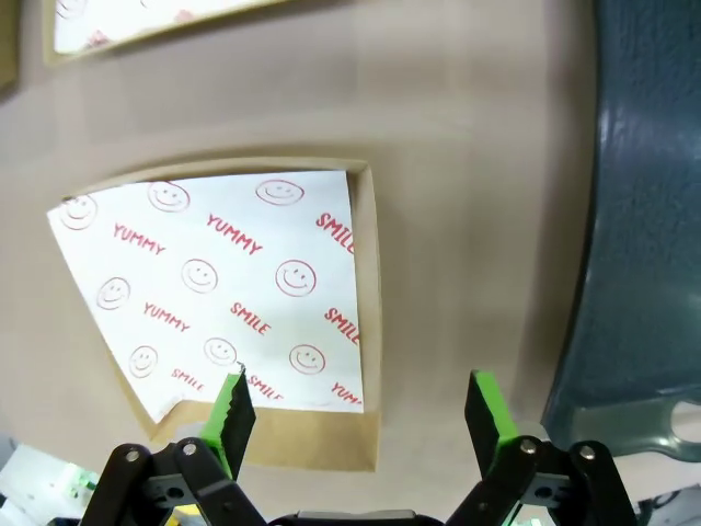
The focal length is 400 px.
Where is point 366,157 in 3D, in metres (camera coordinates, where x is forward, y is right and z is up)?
(0.149, 0.006, 0.044)

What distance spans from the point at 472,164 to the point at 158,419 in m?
0.20

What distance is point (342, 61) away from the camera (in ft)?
0.44

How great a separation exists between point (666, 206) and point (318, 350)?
0.18 m

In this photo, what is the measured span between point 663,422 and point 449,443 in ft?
0.44

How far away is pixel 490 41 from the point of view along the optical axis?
0.410 ft

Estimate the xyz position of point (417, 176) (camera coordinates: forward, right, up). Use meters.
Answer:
(0.150, 0.026, 0.037)

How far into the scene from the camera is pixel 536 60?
4.93 inches

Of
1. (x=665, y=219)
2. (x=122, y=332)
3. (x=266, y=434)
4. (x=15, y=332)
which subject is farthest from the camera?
(x=15, y=332)

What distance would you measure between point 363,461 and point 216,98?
176mm

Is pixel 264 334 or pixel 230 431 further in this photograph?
pixel 264 334

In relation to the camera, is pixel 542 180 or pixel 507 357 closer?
pixel 542 180

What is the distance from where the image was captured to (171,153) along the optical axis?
0.16m

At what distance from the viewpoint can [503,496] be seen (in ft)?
0.24

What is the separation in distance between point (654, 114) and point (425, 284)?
125mm

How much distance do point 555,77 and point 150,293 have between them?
0.646ft

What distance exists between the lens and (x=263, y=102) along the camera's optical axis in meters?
0.14

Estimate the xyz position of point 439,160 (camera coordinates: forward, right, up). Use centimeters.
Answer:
(14.6, 3.4, 4.3)

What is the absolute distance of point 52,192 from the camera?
16.9 centimetres

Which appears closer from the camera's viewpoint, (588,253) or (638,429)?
(588,253)

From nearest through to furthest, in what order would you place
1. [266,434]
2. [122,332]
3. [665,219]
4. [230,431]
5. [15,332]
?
[230,431], [665,219], [122,332], [266,434], [15,332]

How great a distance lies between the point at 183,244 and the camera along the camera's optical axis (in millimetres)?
160

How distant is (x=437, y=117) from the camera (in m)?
0.14
